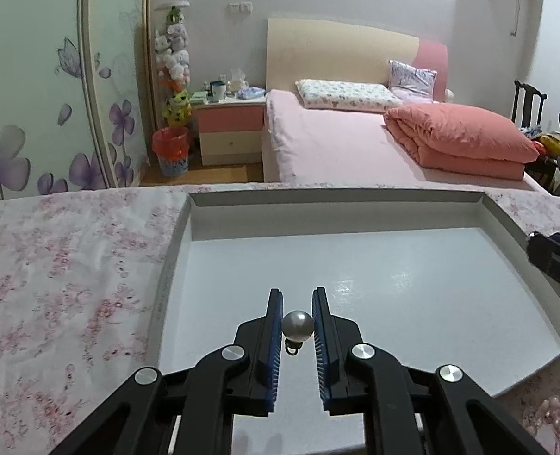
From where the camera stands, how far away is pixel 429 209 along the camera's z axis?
0.901ft

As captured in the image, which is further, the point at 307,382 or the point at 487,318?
the point at 487,318

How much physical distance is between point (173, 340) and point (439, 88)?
254.5 cm

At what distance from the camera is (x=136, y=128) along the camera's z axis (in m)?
1.699

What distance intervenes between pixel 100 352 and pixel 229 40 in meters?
2.133

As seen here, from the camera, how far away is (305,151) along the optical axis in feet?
3.774

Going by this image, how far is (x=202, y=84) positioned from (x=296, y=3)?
3.050 feet

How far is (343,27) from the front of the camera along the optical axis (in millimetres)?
1664

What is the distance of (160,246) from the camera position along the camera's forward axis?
0.800 ft

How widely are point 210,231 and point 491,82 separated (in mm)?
3036

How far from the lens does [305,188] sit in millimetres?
259

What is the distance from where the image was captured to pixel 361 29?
1.673 metres

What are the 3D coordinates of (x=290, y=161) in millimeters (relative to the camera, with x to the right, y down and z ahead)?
(40, -251, 1076)

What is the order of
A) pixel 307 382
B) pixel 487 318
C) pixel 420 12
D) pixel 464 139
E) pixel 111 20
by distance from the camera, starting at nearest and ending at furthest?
pixel 307 382
pixel 487 318
pixel 464 139
pixel 111 20
pixel 420 12

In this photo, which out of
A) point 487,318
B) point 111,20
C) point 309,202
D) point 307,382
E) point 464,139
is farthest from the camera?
point 111,20

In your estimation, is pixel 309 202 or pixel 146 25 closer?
pixel 309 202

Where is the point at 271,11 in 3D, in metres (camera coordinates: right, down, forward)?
(-0.084, -1.537, 1.611)

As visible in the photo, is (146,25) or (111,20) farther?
(146,25)

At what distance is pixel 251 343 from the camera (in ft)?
0.267

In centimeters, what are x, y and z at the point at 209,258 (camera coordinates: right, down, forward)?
(-5.9, 2.6, 23.2)

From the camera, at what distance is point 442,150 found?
3.303 feet

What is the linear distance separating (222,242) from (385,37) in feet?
7.261

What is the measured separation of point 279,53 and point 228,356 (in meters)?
2.109
